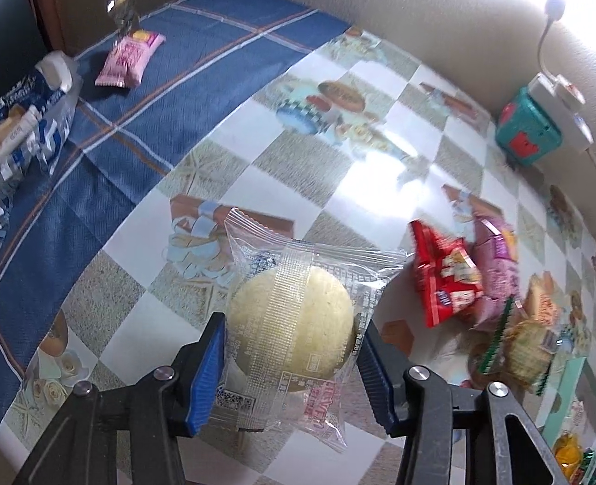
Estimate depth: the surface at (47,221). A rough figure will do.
16cm
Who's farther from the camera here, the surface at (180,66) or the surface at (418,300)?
the surface at (180,66)
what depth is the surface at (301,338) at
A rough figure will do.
9cm
